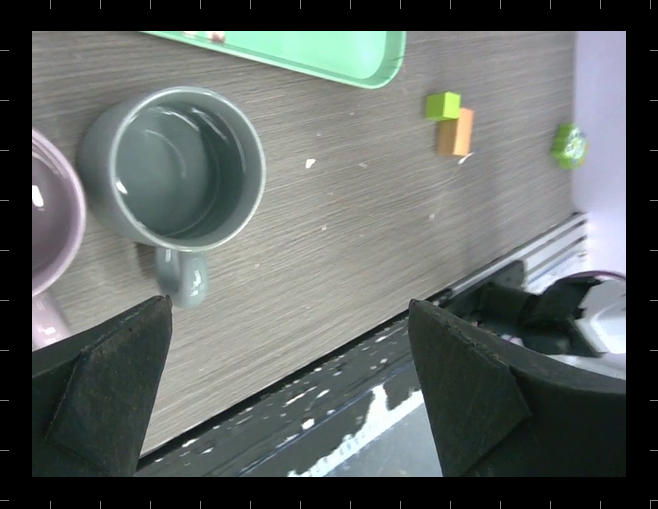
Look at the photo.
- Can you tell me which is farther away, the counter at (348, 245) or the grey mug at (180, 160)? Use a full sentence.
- Between the counter at (348, 245) and the grey mug at (180, 160), the object deeper in the scene is the counter.
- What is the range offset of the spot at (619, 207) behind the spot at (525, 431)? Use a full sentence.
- Measured from the camera, the spot at (619, 207) sits behind the spot at (525, 431) by 60.9 cm.
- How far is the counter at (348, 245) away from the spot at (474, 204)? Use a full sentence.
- The estimated distance from the spot at (474, 204) to the counter at (348, 245) is 21.5 cm.
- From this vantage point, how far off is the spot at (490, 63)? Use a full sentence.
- From the viewpoint of this photo, the spot at (490, 63) is 50.7 cm away.
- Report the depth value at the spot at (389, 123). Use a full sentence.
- The range from the camera to the spot at (389, 123) is 42.0 cm.
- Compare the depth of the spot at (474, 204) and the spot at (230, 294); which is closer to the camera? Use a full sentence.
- The nearer to the camera, of the spot at (474, 204) and the spot at (230, 294), is the spot at (230, 294).
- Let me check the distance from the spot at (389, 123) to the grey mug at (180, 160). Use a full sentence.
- Going straight from the spot at (389, 123) to the grey mug at (180, 160) covers 22.4 cm.
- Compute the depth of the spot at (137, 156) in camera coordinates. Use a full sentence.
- Along the camera's viewing axis, the spot at (137, 156) is 27.3 cm out.
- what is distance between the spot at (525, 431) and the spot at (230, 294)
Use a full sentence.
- The distance separating the spot at (525, 431) and the spot at (230, 294) is roughly 28.6 cm.
